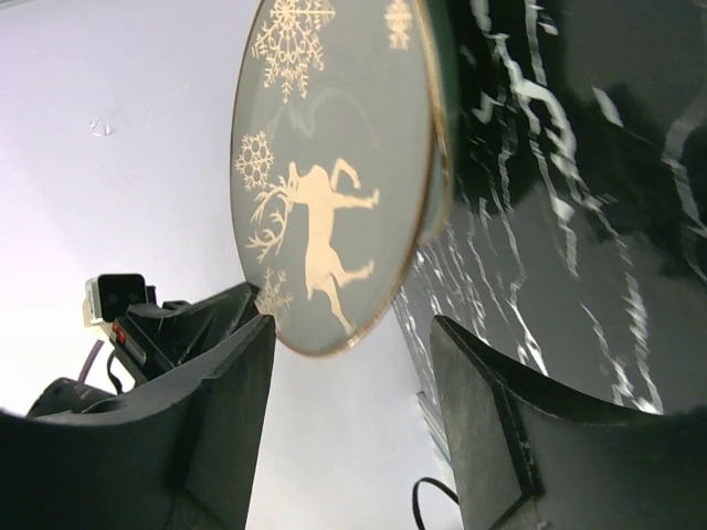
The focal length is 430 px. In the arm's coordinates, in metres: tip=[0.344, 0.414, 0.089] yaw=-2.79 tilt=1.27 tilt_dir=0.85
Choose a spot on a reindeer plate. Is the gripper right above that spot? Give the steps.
Reindeer plate: pixel (335, 242)
Spot straight below the gripper: (555, 252)
Gap right in the image ≈ -0.050 m
Gap up in the image ≈ -0.066 m (measured in the arm's xy plane; from this camera angle, the point appears above the landing spot)
Image right, in the arm's axes = (cos(yaw), sin(yaw)) = (cos(-2.79), sin(-2.79)) = (-0.939, -0.344)
Image up, in the arm's axes = (-sin(yaw), cos(yaw)) = (0.344, -0.939)
Move = gap right × image right + gap up × image up = -0.050 × (-0.939, -0.344) + (-0.066) × (0.344, -0.939) = (0.024, 0.079) m
Goal = tip + move = (0.344, 0.414) + (0.024, 0.079) = (0.368, 0.493) m
Length of the move = √(0.024² + 0.079²) = 0.083 m
Lined up (within 0.02 m)? 0.083 ≥ 0.02, so no
